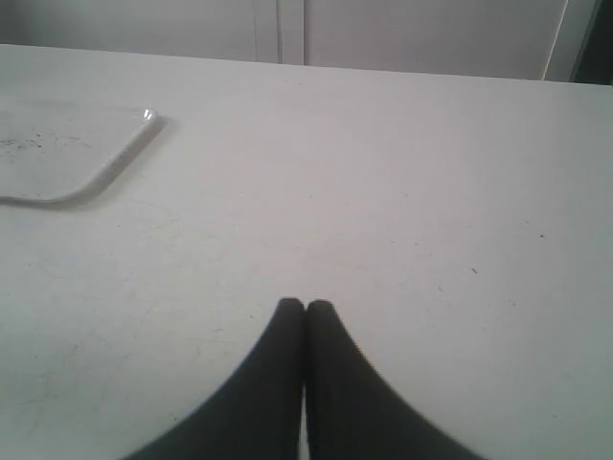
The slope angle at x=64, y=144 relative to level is 0 deg.
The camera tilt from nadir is 51 deg.
